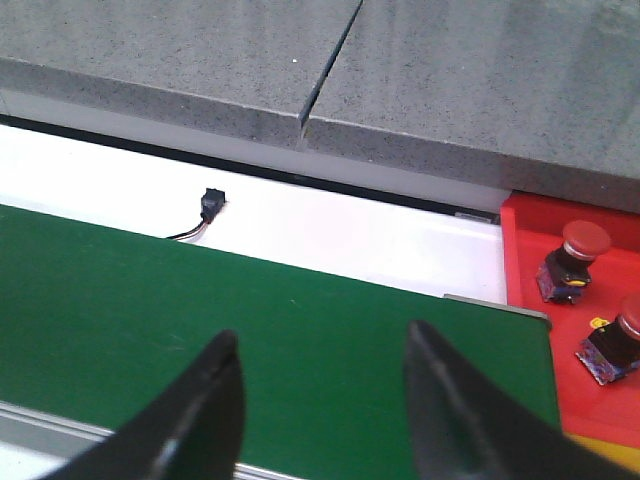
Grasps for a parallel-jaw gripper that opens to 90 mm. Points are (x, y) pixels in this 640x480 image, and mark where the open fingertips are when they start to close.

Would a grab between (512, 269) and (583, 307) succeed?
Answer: No

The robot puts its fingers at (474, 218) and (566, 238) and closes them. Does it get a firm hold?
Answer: No

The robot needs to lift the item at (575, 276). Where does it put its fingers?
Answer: [[540, 242], [608, 277]]

